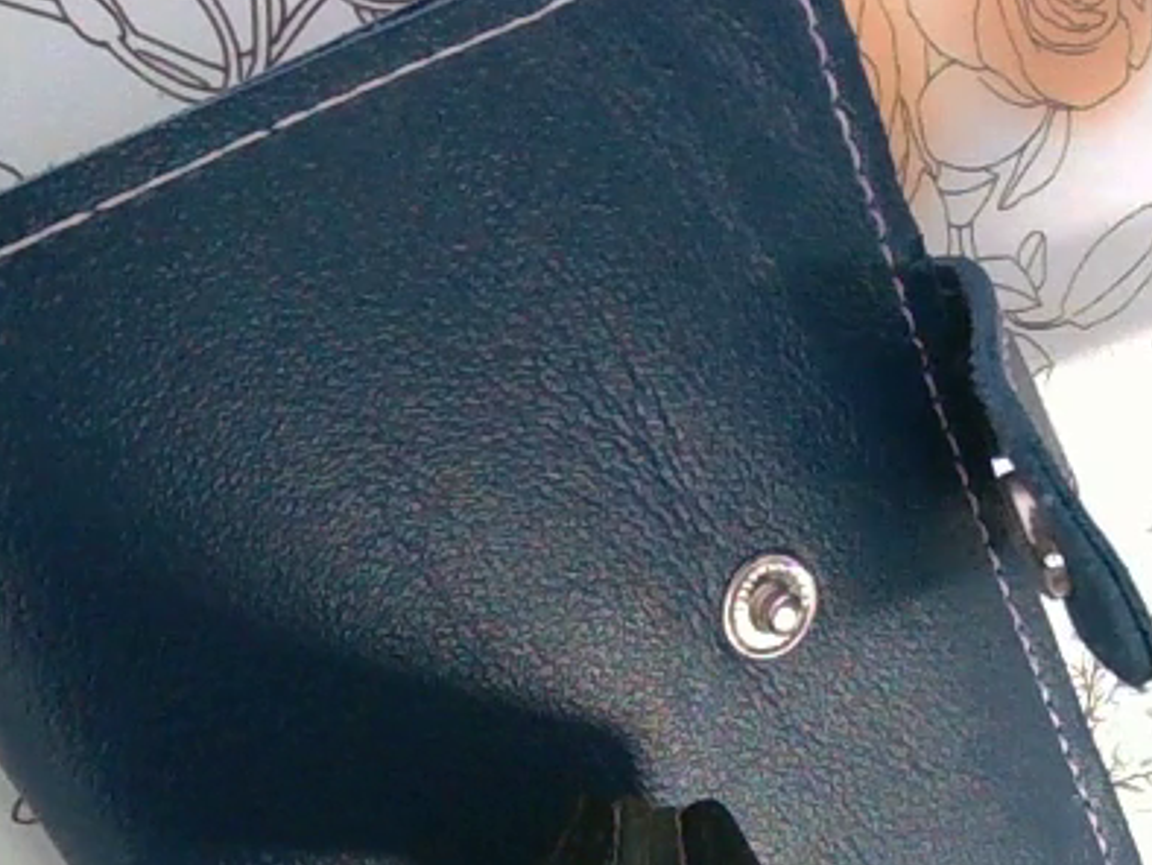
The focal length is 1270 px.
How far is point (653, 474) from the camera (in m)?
0.095
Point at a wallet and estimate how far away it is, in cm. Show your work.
Location: (466, 504)
Edge pixels: (58, 843), (981, 401)
Span in the image = √((981 − 58)² + (843 − 401)²) = 1023 px
True span ≈ 7.7 cm
Distance from the camera = focal length × true span / span in the image = 1270 × 7.7 / 1023 = 9.6 cm
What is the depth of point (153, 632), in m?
0.081
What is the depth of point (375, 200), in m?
0.084
